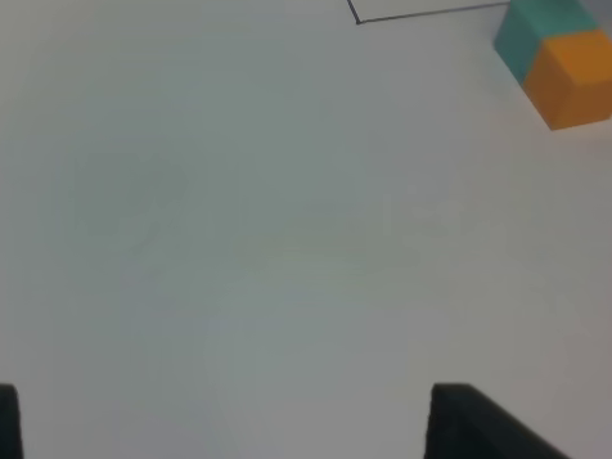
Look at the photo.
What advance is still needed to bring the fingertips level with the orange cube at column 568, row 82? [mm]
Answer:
349 mm
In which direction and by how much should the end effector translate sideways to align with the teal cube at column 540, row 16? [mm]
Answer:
205 mm to the right
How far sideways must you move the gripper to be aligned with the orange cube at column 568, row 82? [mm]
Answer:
208 mm to the right
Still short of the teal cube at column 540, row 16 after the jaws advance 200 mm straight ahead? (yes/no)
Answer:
yes
